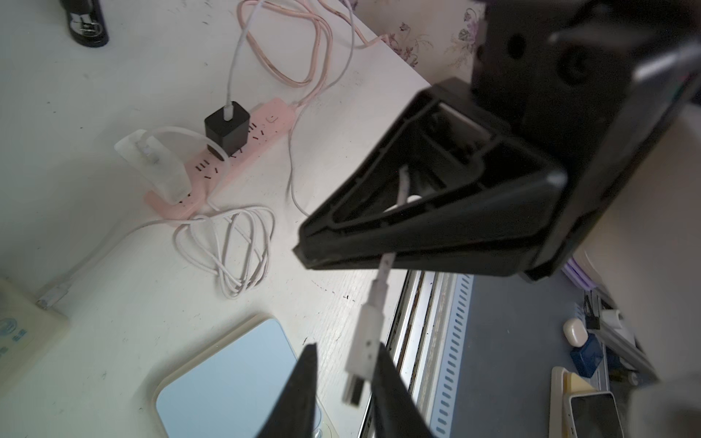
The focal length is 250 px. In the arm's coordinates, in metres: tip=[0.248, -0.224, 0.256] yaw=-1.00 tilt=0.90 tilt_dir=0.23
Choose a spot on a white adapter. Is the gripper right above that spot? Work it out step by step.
White adapter: at (149, 157)
Going straight down, the gripper lands at: (346, 354)
Offset right in the picture ~ -0.135 m
Offset up in the picture ~ 0.146 m
Picture right, in the arm's axes = (cos(yaw), sin(yaw)) = (cos(-1.00), sin(-1.00)) = (0.540, -0.841)
Picture up, in the arm's axes = (-sin(yaw), cos(yaw)) = (0.841, 0.540)
Move = offset right * picture right + offset up * picture up = -0.135 * (0.540, -0.841) + 0.146 * (0.841, 0.540) = (0.050, 0.192) m
New position = tip + move = (0.248, -0.224) + (0.050, 0.192) = (0.298, -0.032) m
Distance to move = sqrt(0.050**2 + 0.192**2) = 0.198 m
Lined up (within 0.02 m)? 0.198 >= 0.02, so no
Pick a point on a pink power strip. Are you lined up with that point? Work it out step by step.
Pink power strip: at (274, 117)
Going straight down, the gripper lands at: (346, 354)
Offset right in the picture ~ -0.025 m
Offset up in the picture ~ 0.274 m
Picture right, in the arm's axes = (cos(yaw), sin(yaw)) = (cos(-1.00), sin(-1.00)) = (0.540, -0.841)
Picture up, in the arm's axes = (-sin(yaw), cos(yaw)) = (0.841, 0.540)
Move = offset right * picture right + offset up * picture up = -0.025 * (0.540, -0.841) + 0.274 * (0.841, 0.540) = (0.217, 0.169) m
New position = tip + move = (0.248, -0.224) + (0.217, 0.169) = (0.465, -0.055) m
Distance to move = sqrt(0.217**2 + 0.169**2) = 0.275 m
Lined up (within 0.02 m)? 0.275 >= 0.02, so no
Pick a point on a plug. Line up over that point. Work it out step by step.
Plug: at (227, 133)
Going straight down, the gripper lands at: (346, 354)
Offset right in the picture ~ -0.075 m
Offset up in the picture ~ 0.196 m
Picture right, in the arm's axes = (cos(yaw), sin(yaw)) = (cos(-1.00), sin(-1.00)) = (0.540, -0.841)
Picture up, in the arm's axes = (-sin(yaw), cos(yaw)) = (0.841, 0.540)
Move = offset right * picture right + offset up * picture up = -0.075 * (0.540, -0.841) + 0.196 * (0.841, 0.540) = (0.124, 0.169) m
New position = tip + move = (0.248, -0.224) + (0.124, 0.169) = (0.372, -0.055) m
Distance to move = sqrt(0.124**2 + 0.169**2) = 0.210 m
Already lined up (within 0.02 m)? 0.210 >= 0.02, so no
